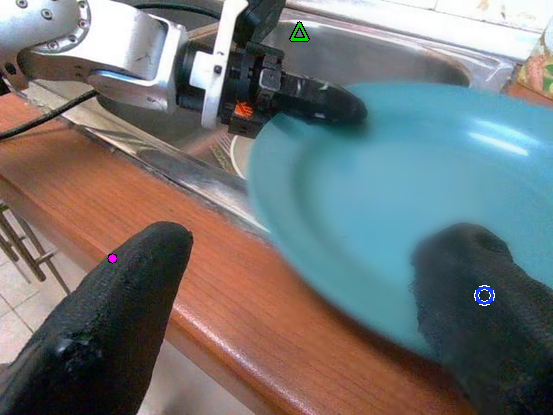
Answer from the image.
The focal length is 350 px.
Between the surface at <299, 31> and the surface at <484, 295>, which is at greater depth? The surface at <299, 31> is the more distant one.
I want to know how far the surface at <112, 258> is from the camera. Somewhere near 7.7 centimeters.
